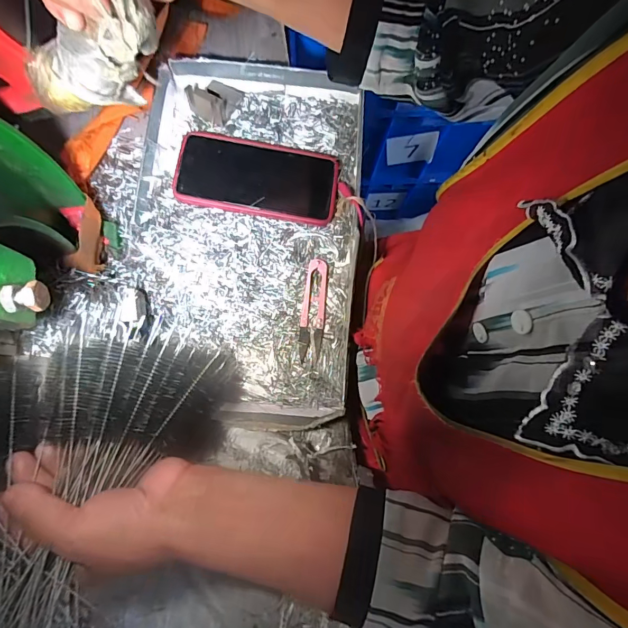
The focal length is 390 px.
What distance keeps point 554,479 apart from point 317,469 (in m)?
0.224

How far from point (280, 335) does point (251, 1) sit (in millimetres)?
260

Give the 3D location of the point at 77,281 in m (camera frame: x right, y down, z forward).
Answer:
(-0.192, -0.026, 0.320)

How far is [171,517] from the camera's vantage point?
0.232m

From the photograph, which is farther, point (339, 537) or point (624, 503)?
point (339, 537)

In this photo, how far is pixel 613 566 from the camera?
15.6 cm

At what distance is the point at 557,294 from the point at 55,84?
1.137ft

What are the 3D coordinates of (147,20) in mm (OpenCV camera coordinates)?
(-94, -166, 223)

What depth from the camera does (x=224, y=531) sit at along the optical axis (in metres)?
0.236

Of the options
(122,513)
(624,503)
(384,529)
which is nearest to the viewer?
(624,503)

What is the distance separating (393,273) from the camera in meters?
0.374

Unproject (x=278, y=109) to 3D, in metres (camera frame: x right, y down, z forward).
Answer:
(-0.039, -0.225, 0.434)

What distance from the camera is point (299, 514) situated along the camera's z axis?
0.254 metres

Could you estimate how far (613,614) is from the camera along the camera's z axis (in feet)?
0.523

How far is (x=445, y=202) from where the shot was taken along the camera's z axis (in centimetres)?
31.6

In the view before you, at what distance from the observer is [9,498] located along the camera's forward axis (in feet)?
0.775

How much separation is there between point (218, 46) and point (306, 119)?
0.138 meters

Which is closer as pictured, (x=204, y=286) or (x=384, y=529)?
(x=384, y=529)

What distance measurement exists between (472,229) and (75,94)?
29.5cm

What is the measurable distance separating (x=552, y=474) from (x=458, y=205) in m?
0.180

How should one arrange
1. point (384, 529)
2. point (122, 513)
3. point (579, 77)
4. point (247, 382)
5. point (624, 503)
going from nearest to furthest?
1. point (624, 503)
2. point (579, 77)
3. point (122, 513)
4. point (384, 529)
5. point (247, 382)

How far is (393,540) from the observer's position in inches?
9.71

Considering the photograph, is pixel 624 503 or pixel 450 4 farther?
pixel 450 4
